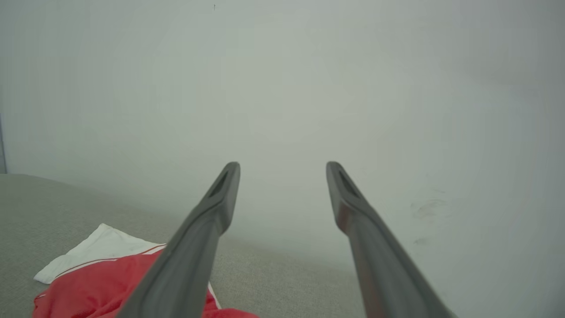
The range from the camera to the garment located at (x=97, y=273) is 255 mm.
The range from the camera to the spot at (x=128, y=281) is 249 mm.
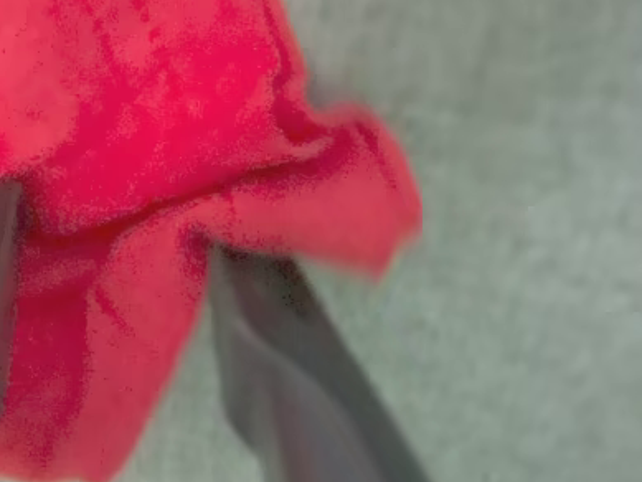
The range from the camera to the spot at (x=484, y=342) is 123 mm.
The range from the camera to the spot at (x=179, y=99) is 104 mm.
